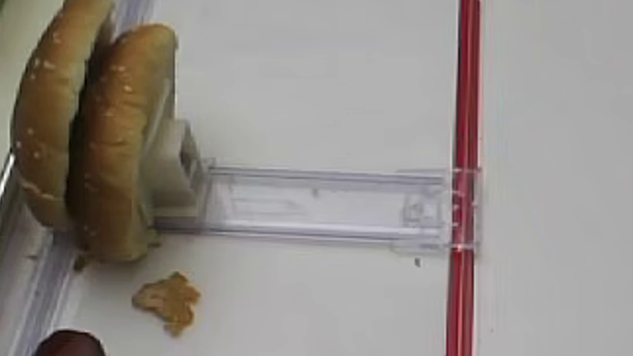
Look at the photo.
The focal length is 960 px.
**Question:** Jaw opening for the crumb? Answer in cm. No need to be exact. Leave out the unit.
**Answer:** 2

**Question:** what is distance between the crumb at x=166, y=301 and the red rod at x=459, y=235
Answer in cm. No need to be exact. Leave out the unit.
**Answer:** 12

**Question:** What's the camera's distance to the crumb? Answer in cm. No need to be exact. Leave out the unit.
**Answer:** 38

